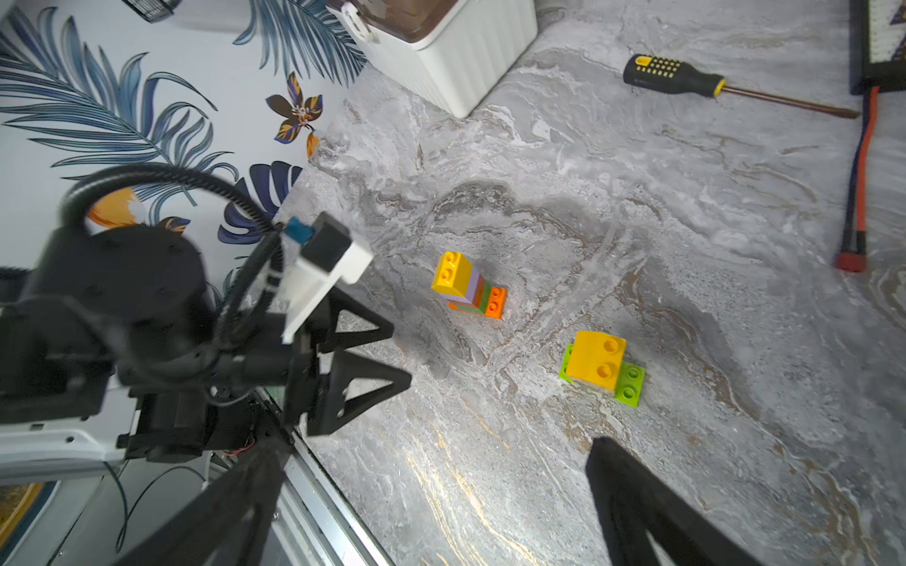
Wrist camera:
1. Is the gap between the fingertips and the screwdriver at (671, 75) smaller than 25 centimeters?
nope
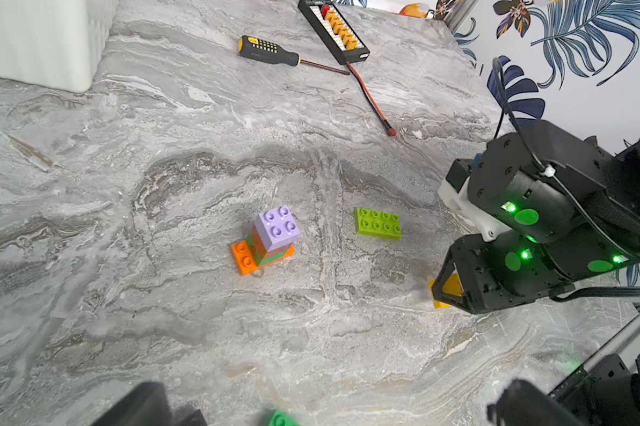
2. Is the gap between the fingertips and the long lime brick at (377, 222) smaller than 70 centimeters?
yep
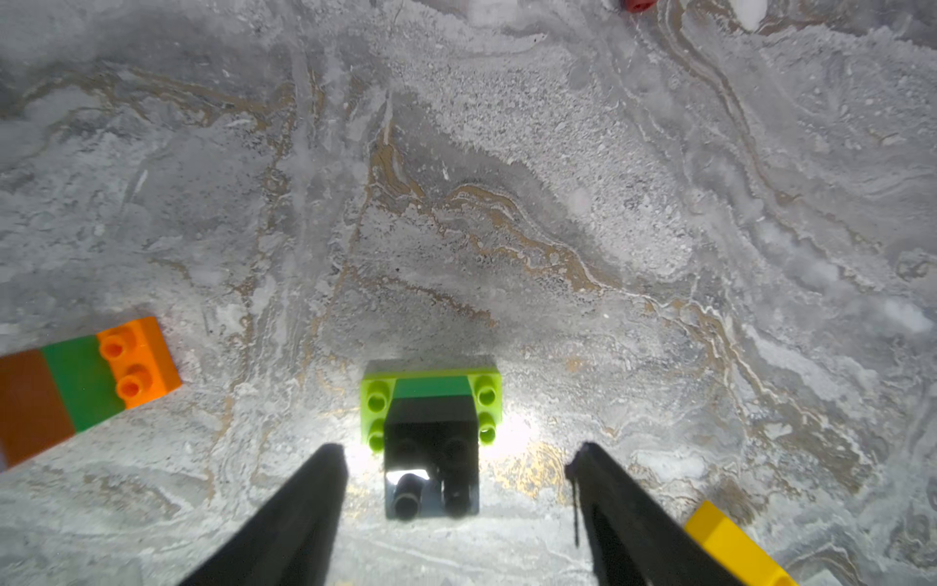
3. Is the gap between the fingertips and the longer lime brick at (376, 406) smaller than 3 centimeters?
nope
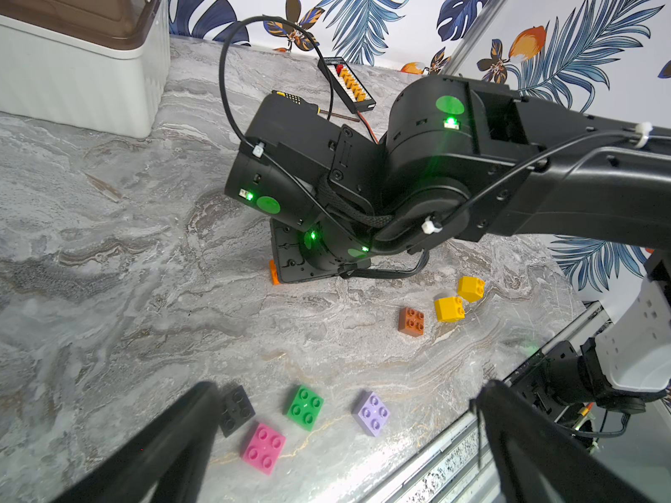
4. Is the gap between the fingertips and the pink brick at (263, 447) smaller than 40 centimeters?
yep
